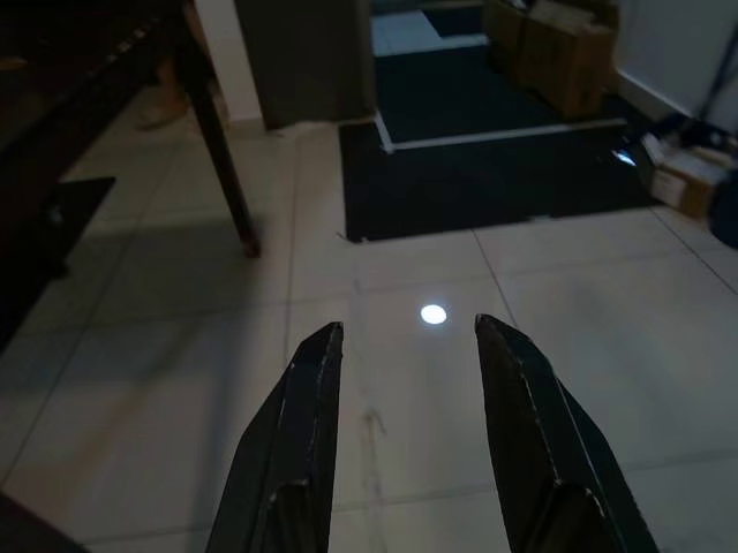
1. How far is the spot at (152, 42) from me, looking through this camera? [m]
It's about 0.821 meters away.
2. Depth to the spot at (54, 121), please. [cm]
It's about 54.7 centimeters away.
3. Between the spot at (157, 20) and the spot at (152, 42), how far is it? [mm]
My estimate is 67 millimeters.
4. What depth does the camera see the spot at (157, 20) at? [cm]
Somewhere near 85.6 centimeters.
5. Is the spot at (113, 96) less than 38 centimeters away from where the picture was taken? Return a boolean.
false
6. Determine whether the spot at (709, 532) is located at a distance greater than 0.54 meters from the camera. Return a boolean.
true
